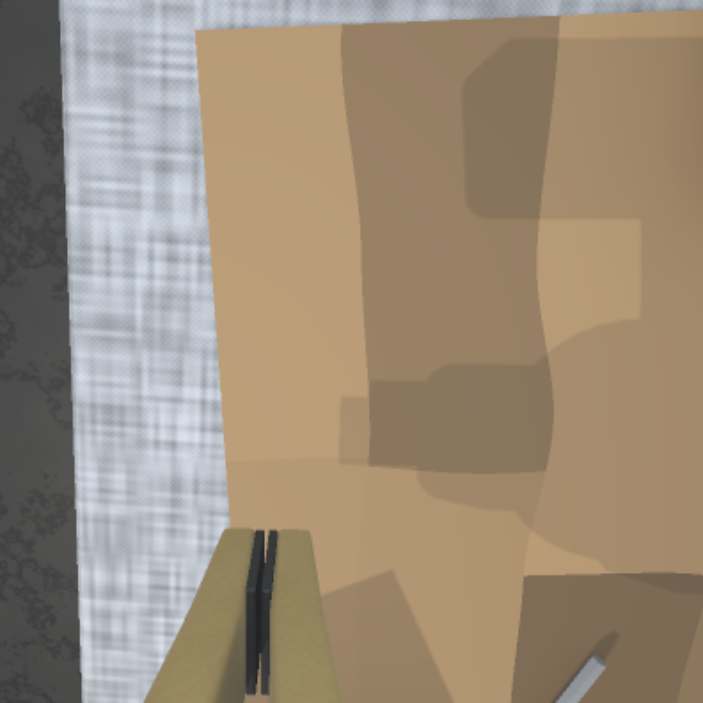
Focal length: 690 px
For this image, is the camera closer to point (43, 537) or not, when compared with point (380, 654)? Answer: no
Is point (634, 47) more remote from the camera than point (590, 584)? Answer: no
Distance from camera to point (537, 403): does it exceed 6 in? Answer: yes
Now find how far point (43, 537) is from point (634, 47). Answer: 41.1 in
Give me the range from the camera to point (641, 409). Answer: 9.0 in
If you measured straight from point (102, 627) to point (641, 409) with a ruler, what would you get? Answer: 7.9 in
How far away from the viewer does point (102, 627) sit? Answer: 9.6 in
